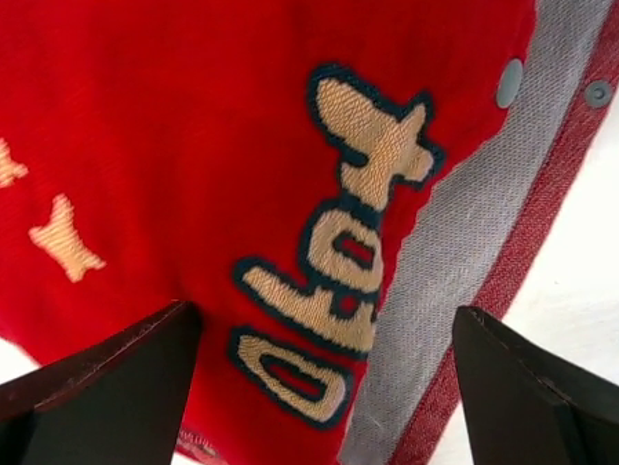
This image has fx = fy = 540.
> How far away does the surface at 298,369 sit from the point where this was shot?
15.0 cm
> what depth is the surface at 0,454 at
6.7 cm
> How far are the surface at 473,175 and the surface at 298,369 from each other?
15.0 cm
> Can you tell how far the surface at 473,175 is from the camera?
25.7 cm
